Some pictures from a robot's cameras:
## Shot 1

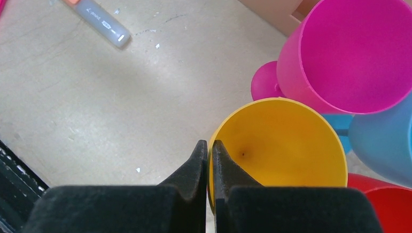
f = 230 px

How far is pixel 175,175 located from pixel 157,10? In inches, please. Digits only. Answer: 11.1
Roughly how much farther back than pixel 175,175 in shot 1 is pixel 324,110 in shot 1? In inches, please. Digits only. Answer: 2.5
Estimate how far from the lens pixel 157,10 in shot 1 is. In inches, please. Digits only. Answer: 12.3
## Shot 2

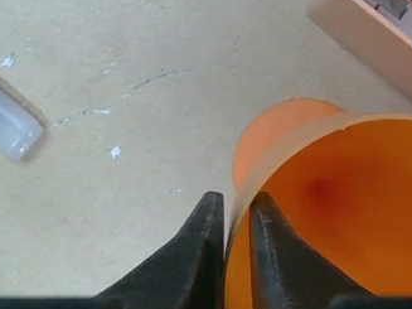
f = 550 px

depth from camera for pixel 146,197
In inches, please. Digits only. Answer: 11.5
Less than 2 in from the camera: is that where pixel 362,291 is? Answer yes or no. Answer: No.
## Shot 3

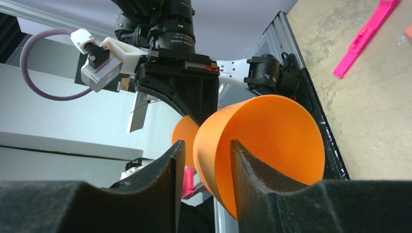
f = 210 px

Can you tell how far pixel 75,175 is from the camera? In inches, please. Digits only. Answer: 96.1
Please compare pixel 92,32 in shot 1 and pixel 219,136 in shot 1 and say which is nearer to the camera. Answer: pixel 219,136 in shot 1
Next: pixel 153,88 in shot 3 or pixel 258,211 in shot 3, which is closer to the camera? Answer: pixel 258,211 in shot 3
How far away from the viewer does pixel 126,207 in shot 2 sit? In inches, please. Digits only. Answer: 11.6
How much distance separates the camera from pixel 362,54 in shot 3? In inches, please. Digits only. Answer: 16.2
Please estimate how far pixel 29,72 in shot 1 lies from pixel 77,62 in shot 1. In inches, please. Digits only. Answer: 2.5
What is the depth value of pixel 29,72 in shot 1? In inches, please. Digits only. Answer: 12.1
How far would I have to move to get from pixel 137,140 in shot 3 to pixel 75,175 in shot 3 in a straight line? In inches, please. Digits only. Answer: 31.4
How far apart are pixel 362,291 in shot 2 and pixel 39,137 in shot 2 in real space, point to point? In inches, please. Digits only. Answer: 9.4
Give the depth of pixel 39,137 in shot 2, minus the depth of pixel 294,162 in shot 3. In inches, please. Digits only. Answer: 5.2
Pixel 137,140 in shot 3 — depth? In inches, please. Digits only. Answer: 102.4
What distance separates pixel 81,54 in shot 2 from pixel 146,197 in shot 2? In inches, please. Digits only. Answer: 3.2
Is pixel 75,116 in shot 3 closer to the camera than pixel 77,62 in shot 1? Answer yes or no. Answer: No.
